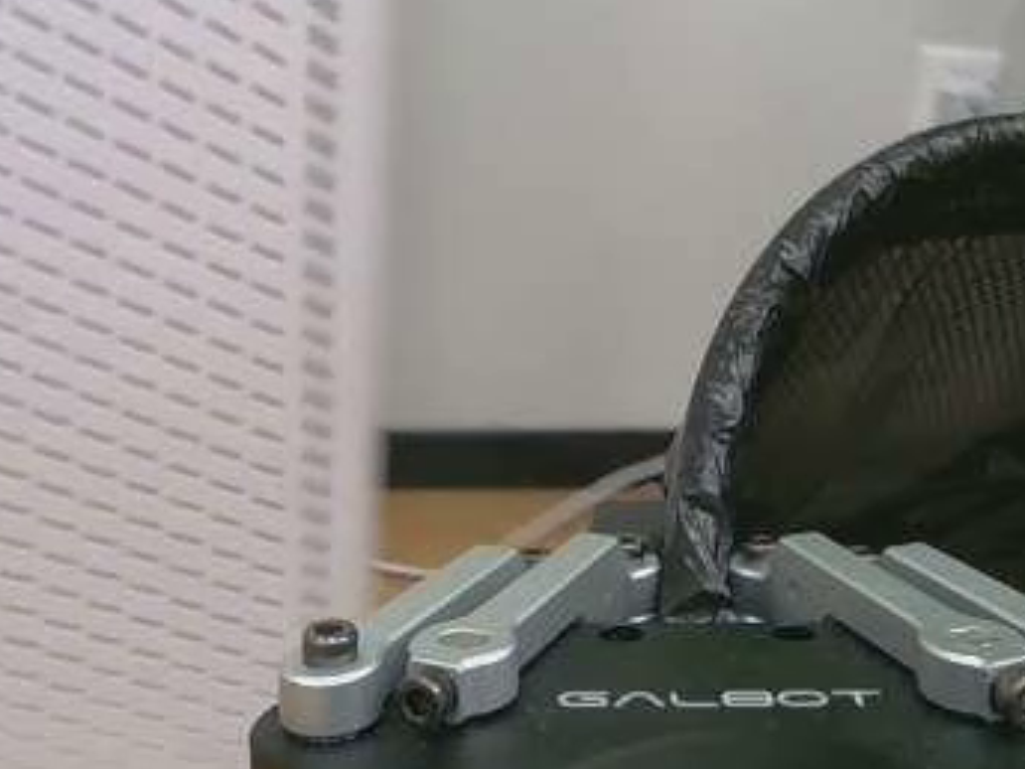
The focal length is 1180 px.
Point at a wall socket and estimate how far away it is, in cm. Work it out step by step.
Pixel: (957, 78)
Edges: (915, 86), (998, 92)
Span in pixels = √((998 - 915)² + (92 - 86)²) = 83 px
Physical span ≈ 7.6 cm
Distance = focal length · physical span / span in pixels = 1180 · 7.6 / 83 = 108.0 cm
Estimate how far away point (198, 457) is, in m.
0.49
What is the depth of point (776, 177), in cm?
107.4
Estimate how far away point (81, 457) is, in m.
0.48
